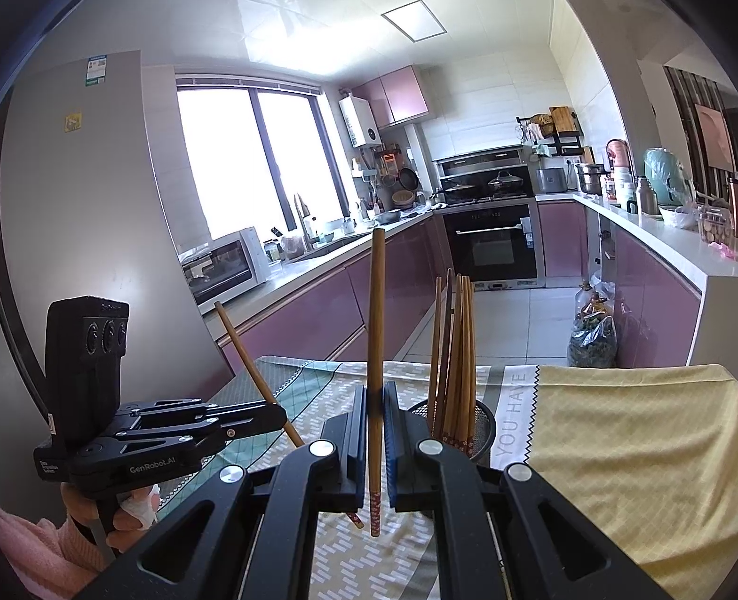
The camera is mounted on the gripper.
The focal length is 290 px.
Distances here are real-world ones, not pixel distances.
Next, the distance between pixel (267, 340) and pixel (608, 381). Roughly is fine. 0.96 meters.
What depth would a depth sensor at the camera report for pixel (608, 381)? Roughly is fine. 0.28 meters.
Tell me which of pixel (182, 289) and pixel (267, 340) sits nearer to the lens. Pixel (182, 289).
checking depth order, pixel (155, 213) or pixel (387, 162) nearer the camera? Pixel (155, 213).
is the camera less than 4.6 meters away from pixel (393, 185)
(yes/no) Yes.
